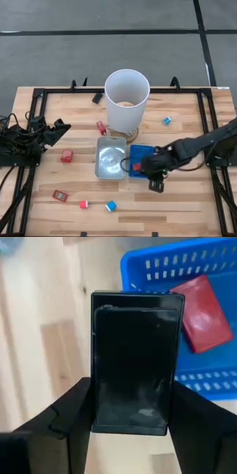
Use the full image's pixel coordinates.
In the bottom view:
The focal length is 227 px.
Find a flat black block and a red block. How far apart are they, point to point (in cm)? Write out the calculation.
Flat black block: pixel (136, 369), depth ≈ 8.8 cm
Red block: pixel (201, 311), depth ≈ 19.1 cm
Offset across the image ≈ 7.9 cm
Depth offset = 19.1 − 8.8 = 10.3 cm
Distance = √(offset across the image² + depth offset²) = √(7.9² + 10.3²) = 13.0 cm
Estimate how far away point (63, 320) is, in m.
0.235
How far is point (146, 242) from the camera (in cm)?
21.1
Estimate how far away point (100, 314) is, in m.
0.083
